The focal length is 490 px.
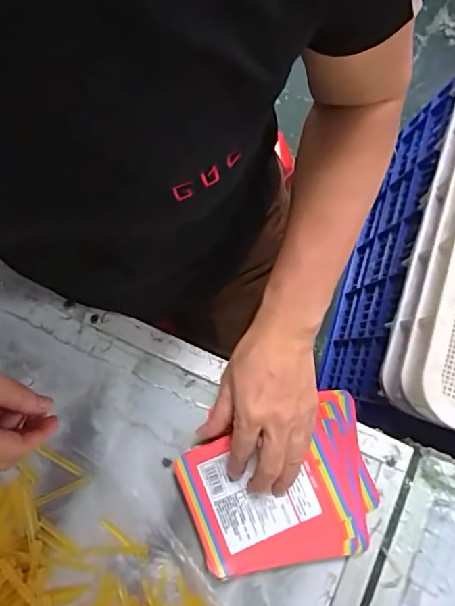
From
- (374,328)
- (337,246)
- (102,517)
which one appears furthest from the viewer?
(374,328)

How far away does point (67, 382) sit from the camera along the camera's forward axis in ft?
1.599

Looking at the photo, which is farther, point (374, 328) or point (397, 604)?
point (374, 328)

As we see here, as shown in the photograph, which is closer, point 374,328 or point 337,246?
point 337,246

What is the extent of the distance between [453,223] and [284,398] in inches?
14.12

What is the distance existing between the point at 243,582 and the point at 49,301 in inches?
12.97

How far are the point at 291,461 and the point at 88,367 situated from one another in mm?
216

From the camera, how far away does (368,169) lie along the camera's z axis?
40.5 centimetres

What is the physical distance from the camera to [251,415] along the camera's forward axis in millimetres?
414

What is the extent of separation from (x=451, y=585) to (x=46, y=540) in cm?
38.2

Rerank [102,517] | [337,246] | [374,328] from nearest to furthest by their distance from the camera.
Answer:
[337,246] → [102,517] → [374,328]

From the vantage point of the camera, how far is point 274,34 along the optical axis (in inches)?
9.55

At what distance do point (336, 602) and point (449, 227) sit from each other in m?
0.443

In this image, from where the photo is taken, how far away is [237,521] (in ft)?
1.535

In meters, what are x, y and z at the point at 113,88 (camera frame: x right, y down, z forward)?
(-0.118, -0.221, 0.476)

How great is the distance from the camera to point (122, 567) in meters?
0.474

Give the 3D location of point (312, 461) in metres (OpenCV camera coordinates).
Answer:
(0.078, 0.147, 0.479)

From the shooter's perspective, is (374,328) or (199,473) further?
(374,328)

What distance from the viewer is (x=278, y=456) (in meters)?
0.417

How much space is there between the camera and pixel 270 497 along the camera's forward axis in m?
0.472

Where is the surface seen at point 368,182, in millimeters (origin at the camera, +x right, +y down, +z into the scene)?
(117, -104, 410)

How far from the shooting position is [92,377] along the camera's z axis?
1.610ft

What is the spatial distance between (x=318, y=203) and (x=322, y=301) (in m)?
0.086
